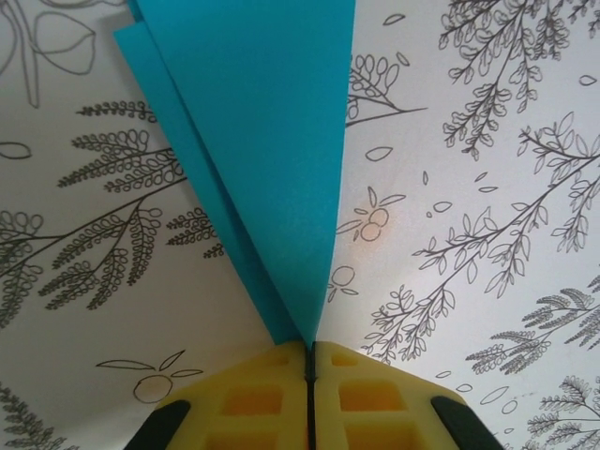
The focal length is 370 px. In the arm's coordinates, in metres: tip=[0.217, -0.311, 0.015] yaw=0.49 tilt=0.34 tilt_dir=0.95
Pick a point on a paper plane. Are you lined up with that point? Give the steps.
Paper plane: at (263, 141)
Going straight down, the gripper lands at: (308, 355)
Offset right in the picture ≈ -0.010 m
Offset up in the picture ≈ 0.055 m
Picture right, in the arm's axes = (cos(yaw), sin(yaw)) = (cos(0.49), sin(0.49)) = (0.882, 0.471)
Picture up, in the arm's axes = (-sin(yaw), cos(yaw)) = (-0.471, 0.882)
Move = offset right · picture right + offset up · picture up = -0.010 · (0.882, 0.471) + 0.055 · (-0.471, 0.882) = (-0.035, 0.044) m
Target = tip + move = (0.217, -0.311) + (-0.035, 0.044) = (0.182, -0.267) m
Distance to move = √((-0.035)² + 0.044²) = 0.056 m
Lined up (within 0.02 m)? 0.056 ≥ 0.02, so no
